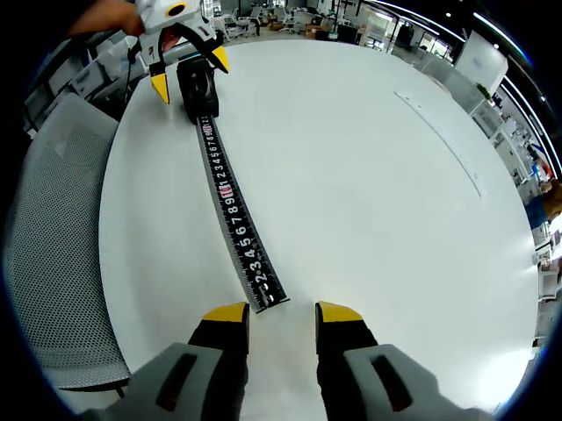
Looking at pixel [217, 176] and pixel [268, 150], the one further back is pixel [268, 150].
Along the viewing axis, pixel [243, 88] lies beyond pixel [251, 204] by 8.4 centimetres.
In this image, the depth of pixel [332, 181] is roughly 18.0 centimetres.
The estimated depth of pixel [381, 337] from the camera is 12.2 centimetres.
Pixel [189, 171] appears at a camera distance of 17.8 centimetres.
